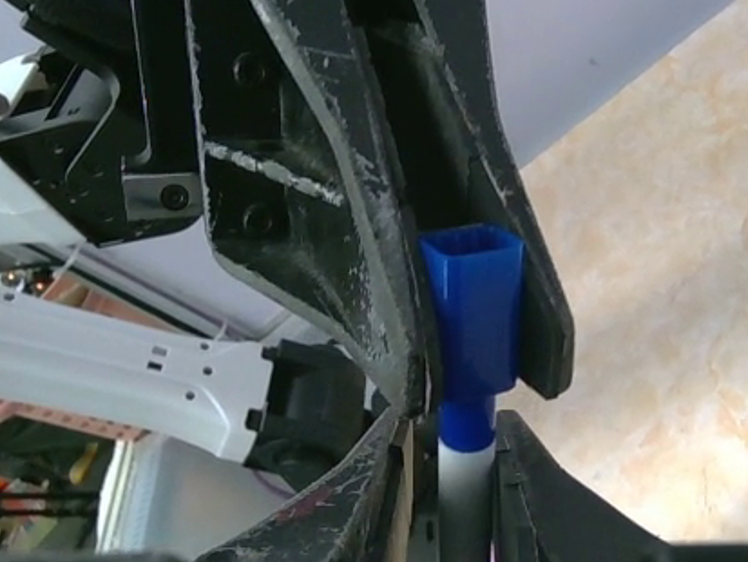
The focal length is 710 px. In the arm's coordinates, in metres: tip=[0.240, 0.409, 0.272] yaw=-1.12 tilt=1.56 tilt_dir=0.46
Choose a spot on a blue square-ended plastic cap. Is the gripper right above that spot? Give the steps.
Blue square-ended plastic cap: pixel (475, 261)
Spot straight below the gripper: (454, 417)
Offset right in the picture ≈ 0.042 m
Offset up in the picture ≈ -0.012 m (as if seen from straight overhead; perspective puts the point's pixel above the landing spot)
Picture right, in the arm's axes = (cos(yaw), sin(yaw)) = (cos(-1.12), sin(-1.12)) = (0.436, -0.900)
Picture up, in the arm's axes = (-sin(yaw), cos(yaw)) = (0.900, 0.436)
Move = offset right × picture right + offset up × picture up = 0.042 × (0.436, -0.900) + (-0.012) × (0.900, 0.436) = (0.008, -0.043) m
Goal = tip + move = (0.240, 0.409) + (0.008, -0.043) = (0.248, 0.366) m
Length of the move = √(0.008² + (-0.043)²) = 0.044 m
Lined up (within 0.02 m)? 0.044 ≥ 0.02, so no
